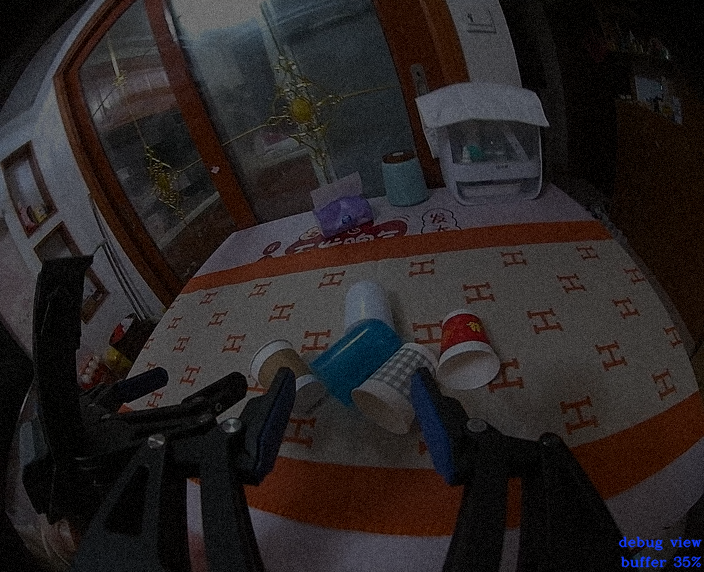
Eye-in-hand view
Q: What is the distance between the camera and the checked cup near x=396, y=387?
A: about 25.2 cm
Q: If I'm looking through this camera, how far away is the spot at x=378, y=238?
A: about 59.4 cm
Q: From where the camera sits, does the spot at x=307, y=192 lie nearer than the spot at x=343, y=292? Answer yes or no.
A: no
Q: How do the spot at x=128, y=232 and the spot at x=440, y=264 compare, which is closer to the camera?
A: the spot at x=440, y=264
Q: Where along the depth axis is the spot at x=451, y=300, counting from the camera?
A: about 39.9 cm
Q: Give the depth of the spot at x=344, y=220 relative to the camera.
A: about 63.8 cm
